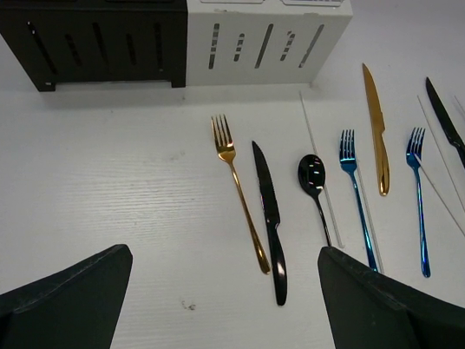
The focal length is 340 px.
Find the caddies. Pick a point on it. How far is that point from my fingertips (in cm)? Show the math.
Where the fingertips would meet: at (224, 252), depth ≈ 14.9 cm
Caddies: at (94, 44), depth ≈ 36.6 cm
Ahead = object depth − fingertip depth = 36.6 − 14.9 = 21.7 cm
Right of the fingertips ≈ -15.0 cm
Down from the fingertips ≈ -20.1 cm
Straight-line distance = √(ahead² + right² + down²) = √(21.7² + (-15.0)² + (-20.1)²) = 33.2 cm
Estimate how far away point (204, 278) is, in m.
0.40
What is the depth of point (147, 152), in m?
0.43
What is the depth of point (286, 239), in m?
0.43
